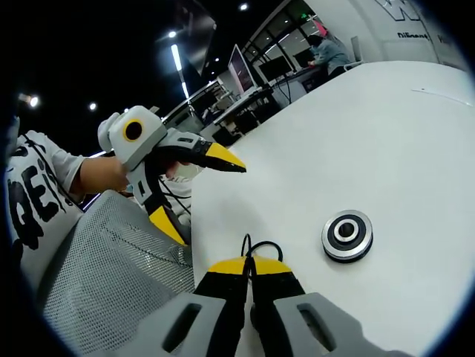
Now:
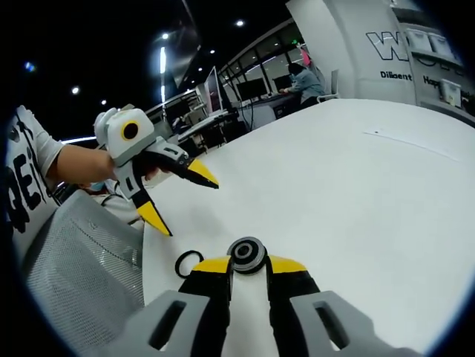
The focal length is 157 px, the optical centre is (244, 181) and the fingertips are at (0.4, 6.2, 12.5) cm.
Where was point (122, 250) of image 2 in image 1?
[165, 250]
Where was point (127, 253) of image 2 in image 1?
[172, 253]
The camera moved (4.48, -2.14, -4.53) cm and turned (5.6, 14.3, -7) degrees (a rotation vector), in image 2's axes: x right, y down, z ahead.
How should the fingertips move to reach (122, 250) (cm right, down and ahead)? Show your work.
In image 1: (165, 250)
Lens distortion: too large to triangulate
Depth ≈ 21.0 cm
Right of the camera ≈ -23.4 cm
Down from the camera ≈ 13.1 cm
Offset = (right, down, depth) - fingertips = (-23.4, 13.1, 21.0) - (0.4, 6.2, 12.5) = (-23.8, 6.9, 8.5) cm
Between the fingers? no
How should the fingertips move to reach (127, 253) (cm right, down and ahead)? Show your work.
In image 1: (172, 253)
Lens distortion: too large to triangulate
Depth ≈ 21.4 cm
Right of the camera ≈ -22.4 cm
Down from the camera ≈ 13.8 cm
Offset = (right, down, depth) - fingertips = (-22.4, 13.8, 21.4) - (0.4, 6.2, 12.5) = (-22.8, 7.6, 8.9) cm
Between the fingers? no
